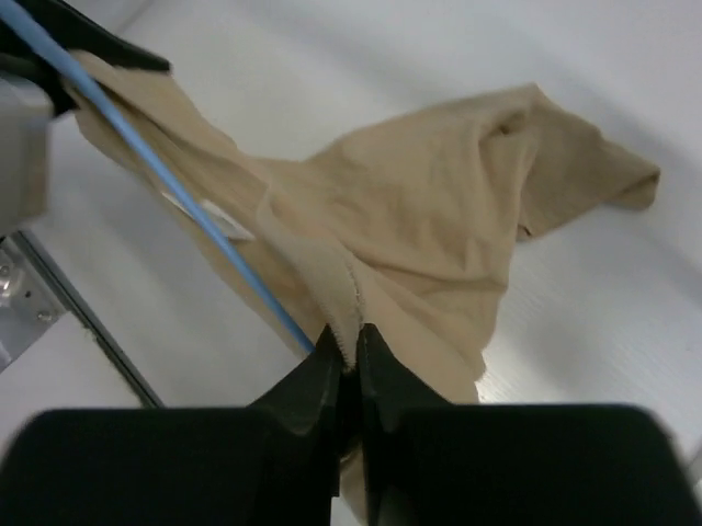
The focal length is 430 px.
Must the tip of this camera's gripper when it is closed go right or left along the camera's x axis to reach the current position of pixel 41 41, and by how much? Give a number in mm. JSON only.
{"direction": "left", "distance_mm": 109}

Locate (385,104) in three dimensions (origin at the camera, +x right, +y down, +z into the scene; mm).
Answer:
(26, -159, 417)

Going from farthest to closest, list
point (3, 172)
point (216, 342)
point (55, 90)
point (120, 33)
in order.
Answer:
1. point (120, 33)
2. point (216, 342)
3. point (55, 90)
4. point (3, 172)

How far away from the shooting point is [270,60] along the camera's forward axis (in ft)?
1.453

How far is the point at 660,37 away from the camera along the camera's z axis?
15.89 inches

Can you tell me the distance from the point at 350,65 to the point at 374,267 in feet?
0.746

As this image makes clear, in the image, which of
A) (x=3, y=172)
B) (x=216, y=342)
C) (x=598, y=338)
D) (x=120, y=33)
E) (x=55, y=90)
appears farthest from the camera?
(x=120, y=33)

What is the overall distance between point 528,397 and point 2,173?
34.7cm

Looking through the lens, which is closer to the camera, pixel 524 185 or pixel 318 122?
pixel 524 185

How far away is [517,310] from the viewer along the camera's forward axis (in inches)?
14.07

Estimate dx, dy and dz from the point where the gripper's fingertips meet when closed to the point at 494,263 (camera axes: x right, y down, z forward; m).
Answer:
(0.109, -0.025, 0.189)

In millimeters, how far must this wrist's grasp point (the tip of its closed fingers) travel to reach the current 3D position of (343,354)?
39

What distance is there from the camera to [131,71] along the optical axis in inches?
8.37

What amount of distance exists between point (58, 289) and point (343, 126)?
312 millimetres

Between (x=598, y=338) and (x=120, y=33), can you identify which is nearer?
(x=598, y=338)

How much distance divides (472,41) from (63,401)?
0.509 metres

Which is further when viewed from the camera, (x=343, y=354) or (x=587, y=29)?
(x=587, y=29)

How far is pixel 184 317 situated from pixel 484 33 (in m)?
0.397

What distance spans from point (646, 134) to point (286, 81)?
13.47 inches

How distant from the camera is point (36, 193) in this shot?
121 millimetres

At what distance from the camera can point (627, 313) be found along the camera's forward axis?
34.8 cm

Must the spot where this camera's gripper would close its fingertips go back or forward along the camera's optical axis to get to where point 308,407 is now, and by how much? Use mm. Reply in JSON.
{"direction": "back", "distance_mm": 72}

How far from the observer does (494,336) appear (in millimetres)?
354

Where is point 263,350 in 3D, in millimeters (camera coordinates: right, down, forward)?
(-82, 71, 372)

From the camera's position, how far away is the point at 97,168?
434 mm

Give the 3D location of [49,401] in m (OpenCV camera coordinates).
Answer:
(-0.273, 0.118, 0.377)

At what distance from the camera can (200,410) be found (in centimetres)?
3.4
